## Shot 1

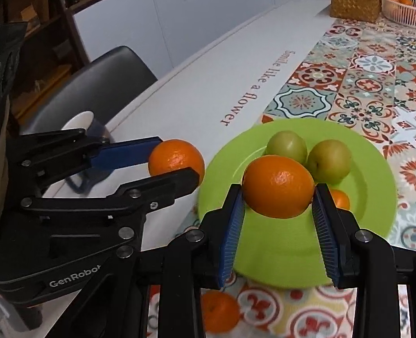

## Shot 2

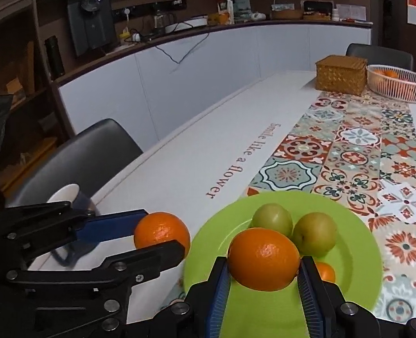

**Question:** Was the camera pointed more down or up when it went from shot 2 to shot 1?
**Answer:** down

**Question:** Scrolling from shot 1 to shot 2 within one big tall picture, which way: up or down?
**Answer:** up

